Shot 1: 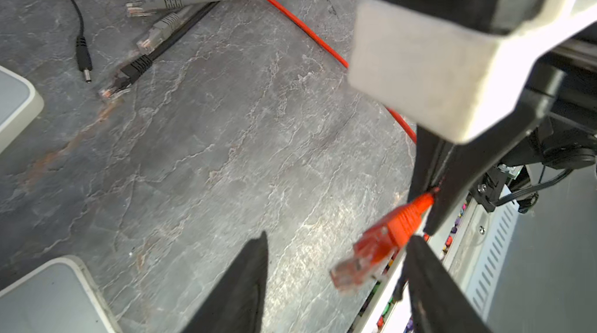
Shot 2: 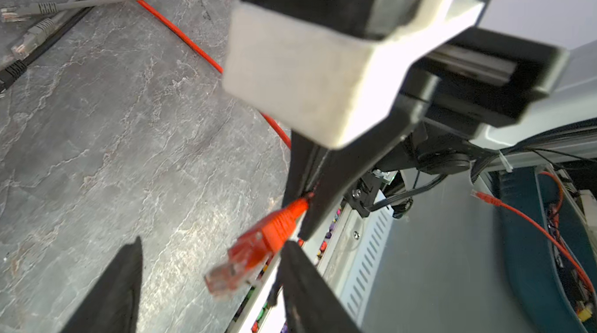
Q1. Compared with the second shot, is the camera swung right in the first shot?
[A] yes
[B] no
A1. B

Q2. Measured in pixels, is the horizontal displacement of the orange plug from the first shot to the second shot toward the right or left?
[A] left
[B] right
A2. A

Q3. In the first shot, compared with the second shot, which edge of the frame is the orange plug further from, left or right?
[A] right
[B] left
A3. B

